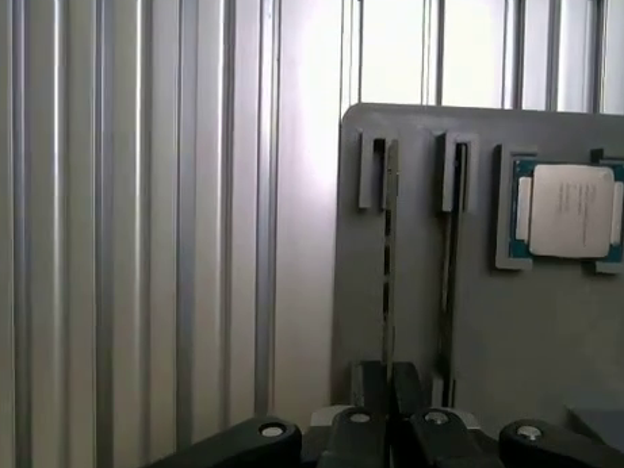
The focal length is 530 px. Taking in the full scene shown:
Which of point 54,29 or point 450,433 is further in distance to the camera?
point 54,29

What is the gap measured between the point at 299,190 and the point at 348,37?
0.259 ft

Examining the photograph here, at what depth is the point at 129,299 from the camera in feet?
0.873

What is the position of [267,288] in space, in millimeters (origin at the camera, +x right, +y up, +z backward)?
(-22, -27, -265)

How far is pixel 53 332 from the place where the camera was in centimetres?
26.8

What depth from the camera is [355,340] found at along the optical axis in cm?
25.7

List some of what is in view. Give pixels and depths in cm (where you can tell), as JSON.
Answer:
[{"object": "ram", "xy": [387, 277]}, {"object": "grey holder", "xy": [559, 340], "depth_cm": 25.1}, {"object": "processor chip", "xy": [567, 211], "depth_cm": 23.5}]

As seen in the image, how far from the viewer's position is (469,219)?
0.818 feet

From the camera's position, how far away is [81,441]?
0.270 m

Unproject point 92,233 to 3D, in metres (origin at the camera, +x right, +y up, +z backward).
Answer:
(-0.107, 0.000, -0.266)

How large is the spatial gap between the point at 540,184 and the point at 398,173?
0.064 m

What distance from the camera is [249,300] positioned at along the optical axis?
0.866 ft

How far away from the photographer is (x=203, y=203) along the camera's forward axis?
263 mm

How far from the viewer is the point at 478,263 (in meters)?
0.251

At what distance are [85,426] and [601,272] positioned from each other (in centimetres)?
26.3

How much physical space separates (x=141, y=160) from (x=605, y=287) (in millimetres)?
234
